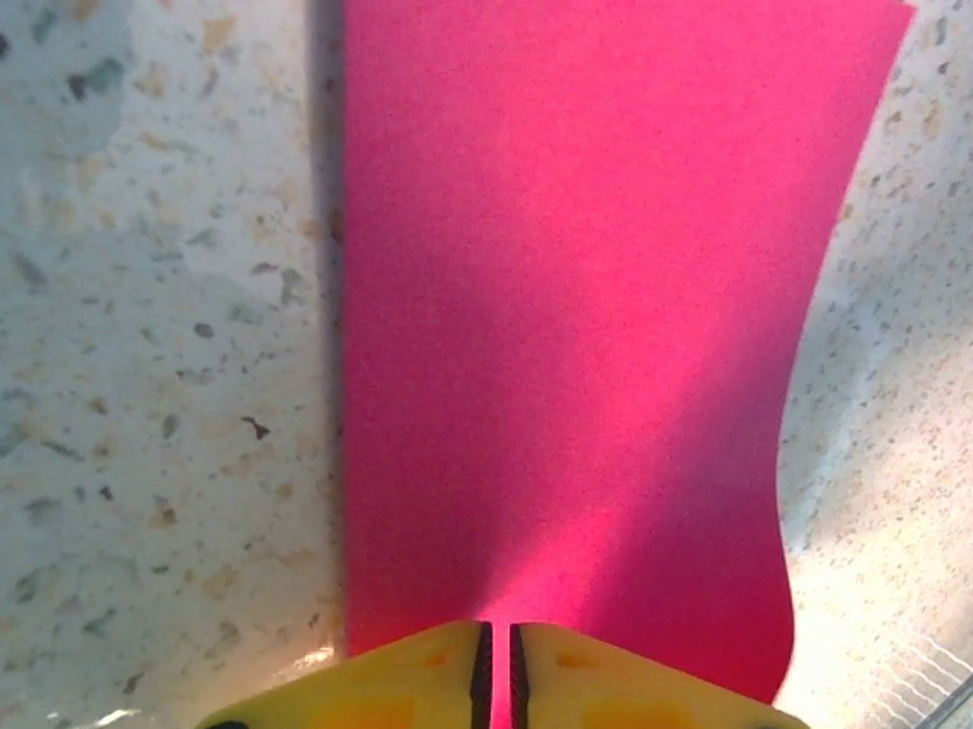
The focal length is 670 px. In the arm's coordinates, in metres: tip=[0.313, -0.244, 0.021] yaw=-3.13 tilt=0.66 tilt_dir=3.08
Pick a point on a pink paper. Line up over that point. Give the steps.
Pink paper: at (598, 181)
Spot straight below the gripper: (462, 611)
Gap right in the picture ≈ 0.022 m
Gap up in the picture ≈ 0.060 m
Picture right, in the arm's axes = (cos(yaw), sin(yaw)) = (cos(-3.13), sin(-3.13)) = (-1.000, -0.012)
Picture up, in the arm's axes = (-sin(yaw), cos(yaw)) = (0.012, -1.000)
Move = gap right × picture right + gap up × picture up = 0.022 × (-1.000, -0.012) + 0.060 × (0.012, -1.000) = (-0.021, -0.060) m
Target = tip + move = (0.313, -0.244) + (-0.021, -0.060) = (0.292, -0.304) m
Distance to move = √((-0.021)² + (-0.060)²) = 0.064 m
Lined up before the move (within 0.02 m)? 0.064 ≥ 0.02, so no
